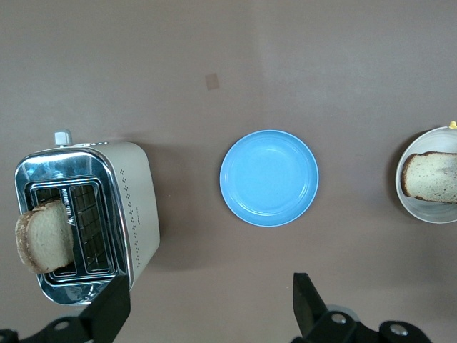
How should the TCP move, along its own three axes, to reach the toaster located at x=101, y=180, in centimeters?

Left: 17.8 cm; up: 3.3 cm; forward: 23.8 cm

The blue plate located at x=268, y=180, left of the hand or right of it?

Right

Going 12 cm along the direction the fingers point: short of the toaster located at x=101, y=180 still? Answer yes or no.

Yes

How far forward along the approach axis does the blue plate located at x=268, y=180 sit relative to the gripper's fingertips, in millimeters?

412 mm

